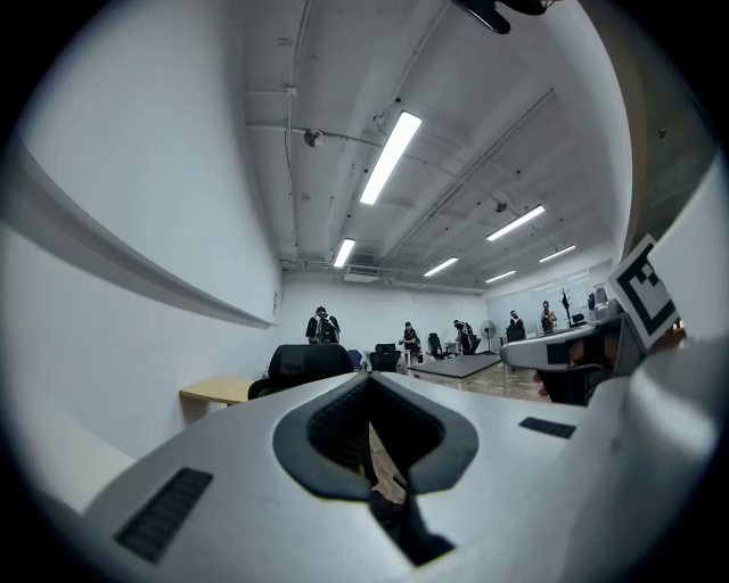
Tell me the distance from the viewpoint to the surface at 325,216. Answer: 2.94 metres
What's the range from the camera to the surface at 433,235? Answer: 4.01 metres
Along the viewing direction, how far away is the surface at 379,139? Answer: 1.57 metres
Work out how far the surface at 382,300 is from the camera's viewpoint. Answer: 5.15 metres
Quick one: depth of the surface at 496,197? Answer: 2.64 metres
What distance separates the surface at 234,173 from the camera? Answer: 1.19 metres
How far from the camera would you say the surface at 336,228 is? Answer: 3.16 metres
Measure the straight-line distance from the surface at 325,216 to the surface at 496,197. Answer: 3.34 metres
